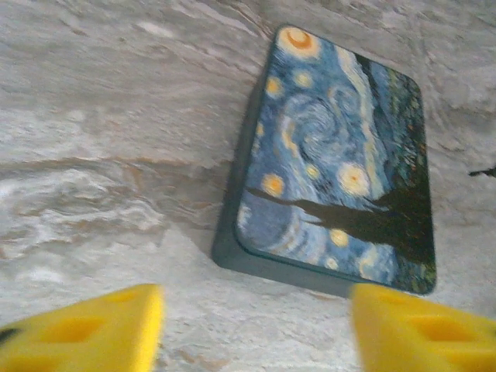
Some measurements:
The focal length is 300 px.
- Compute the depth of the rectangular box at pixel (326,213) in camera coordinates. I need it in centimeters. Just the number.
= 17.3
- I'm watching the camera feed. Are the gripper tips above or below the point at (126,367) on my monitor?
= above
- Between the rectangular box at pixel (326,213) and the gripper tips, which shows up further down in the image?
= the gripper tips
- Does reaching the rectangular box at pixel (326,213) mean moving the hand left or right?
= right
